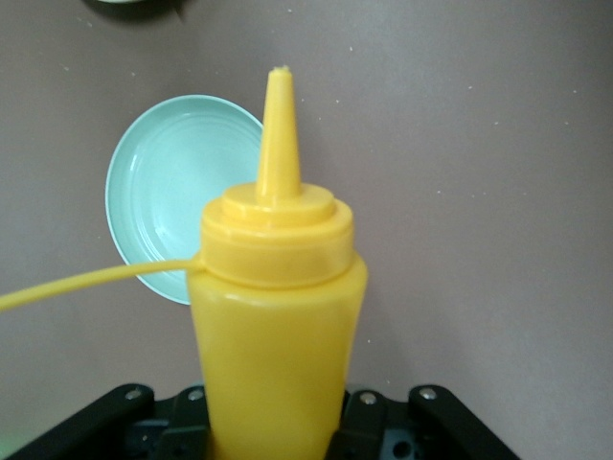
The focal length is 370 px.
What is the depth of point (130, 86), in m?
0.387
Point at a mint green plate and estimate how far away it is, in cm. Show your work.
Pixel: (192, 148)
Opposite edges: (116, 246), (233, 103)
Apparent size = √((233 − 116)² + (246 − 103)²) = 185 px
Actual size ≈ 18.7 cm
Distance = focal length × actual size / apparent size = 370 × 18.7 / 185 = 37.4 cm
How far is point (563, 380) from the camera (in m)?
0.309
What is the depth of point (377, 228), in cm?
33.7
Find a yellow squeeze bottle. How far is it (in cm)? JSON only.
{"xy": [278, 287], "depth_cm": 7.7}
